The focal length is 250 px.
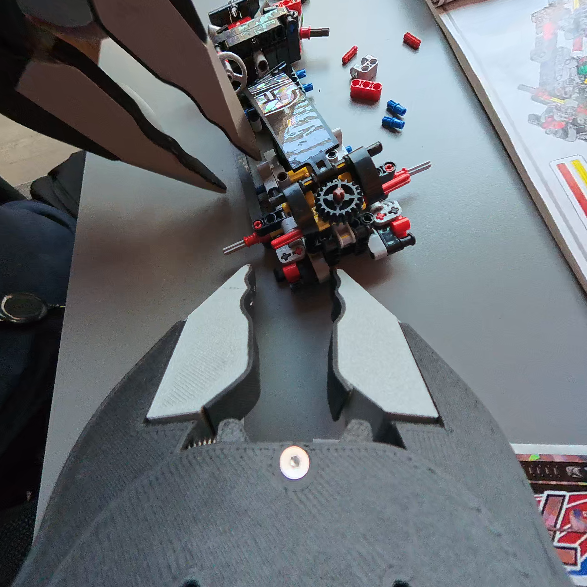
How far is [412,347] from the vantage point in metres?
0.08

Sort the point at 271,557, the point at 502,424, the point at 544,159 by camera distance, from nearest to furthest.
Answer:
the point at 271,557 < the point at 502,424 < the point at 544,159

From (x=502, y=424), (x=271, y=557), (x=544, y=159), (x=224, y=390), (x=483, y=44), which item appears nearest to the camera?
(x=271, y=557)

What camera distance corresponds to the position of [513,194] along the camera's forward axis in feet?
0.49

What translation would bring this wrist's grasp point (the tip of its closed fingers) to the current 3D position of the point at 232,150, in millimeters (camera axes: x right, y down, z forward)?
(-48, -100, 43)

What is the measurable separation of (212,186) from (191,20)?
0.256 feet

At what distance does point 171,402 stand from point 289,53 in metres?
0.24

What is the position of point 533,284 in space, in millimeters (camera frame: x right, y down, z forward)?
(130, -5, 133)

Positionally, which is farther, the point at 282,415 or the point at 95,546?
the point at 282,415

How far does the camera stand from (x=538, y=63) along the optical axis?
16.3 centimetres

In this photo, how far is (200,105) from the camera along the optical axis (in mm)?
124

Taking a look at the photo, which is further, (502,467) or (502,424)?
(502,424)

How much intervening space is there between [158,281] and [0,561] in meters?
0.22

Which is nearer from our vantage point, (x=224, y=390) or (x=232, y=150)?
(x=224, y=390)

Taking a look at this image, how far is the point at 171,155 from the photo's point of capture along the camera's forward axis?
13.9 centimetres

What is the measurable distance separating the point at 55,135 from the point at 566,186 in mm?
270

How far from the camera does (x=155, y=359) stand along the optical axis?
0.252 feet

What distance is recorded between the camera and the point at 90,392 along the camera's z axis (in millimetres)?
163

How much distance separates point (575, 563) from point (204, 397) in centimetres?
16.9

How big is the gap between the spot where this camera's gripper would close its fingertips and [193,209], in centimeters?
9.8

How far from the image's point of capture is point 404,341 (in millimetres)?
85

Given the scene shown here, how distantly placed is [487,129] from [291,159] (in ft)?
0.46

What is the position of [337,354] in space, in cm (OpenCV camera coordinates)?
(1.4, 2.0, 7.9)

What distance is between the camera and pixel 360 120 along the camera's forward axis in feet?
0.60

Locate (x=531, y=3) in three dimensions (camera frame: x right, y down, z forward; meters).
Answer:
(0.170, -0.208, 0.176)

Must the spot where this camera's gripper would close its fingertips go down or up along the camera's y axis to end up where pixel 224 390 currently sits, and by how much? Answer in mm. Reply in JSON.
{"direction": "down", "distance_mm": 41}

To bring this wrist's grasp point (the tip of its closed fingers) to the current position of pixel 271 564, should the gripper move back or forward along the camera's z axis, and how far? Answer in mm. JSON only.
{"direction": "back", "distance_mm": 115}
